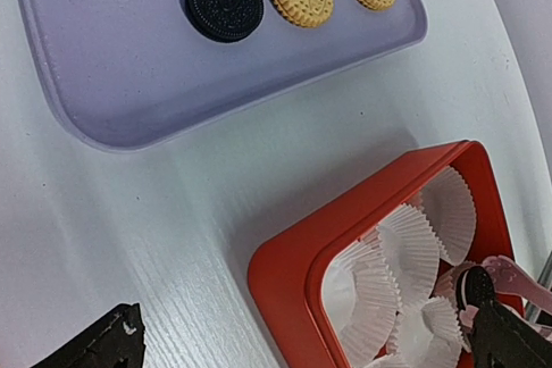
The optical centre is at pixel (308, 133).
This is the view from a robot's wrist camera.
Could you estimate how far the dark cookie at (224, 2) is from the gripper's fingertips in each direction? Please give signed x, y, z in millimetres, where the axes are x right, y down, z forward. (-47, -126, 112)
